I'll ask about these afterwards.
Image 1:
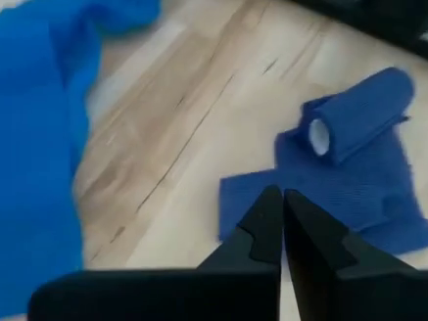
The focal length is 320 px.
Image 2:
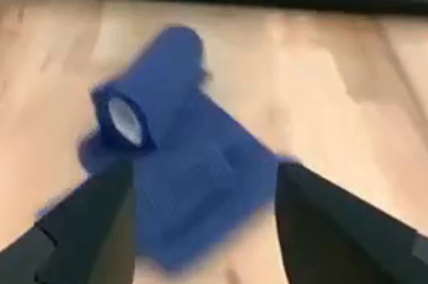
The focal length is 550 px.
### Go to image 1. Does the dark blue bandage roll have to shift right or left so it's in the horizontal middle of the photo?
left

